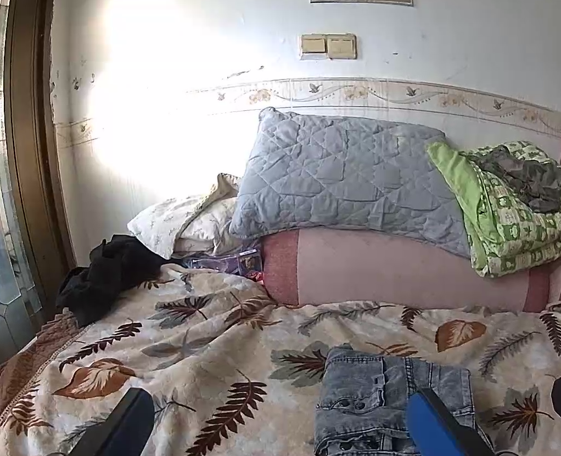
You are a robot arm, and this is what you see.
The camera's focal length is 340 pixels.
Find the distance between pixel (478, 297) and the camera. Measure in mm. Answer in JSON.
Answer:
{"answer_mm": 728}
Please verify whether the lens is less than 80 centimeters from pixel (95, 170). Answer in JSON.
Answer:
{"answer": false}
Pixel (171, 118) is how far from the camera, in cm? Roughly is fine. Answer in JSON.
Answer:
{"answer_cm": 108}
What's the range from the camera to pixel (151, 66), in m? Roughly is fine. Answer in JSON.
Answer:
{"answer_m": 1.05}
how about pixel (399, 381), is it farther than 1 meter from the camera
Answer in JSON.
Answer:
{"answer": false}
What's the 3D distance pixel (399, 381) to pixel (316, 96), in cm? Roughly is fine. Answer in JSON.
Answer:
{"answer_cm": 85}
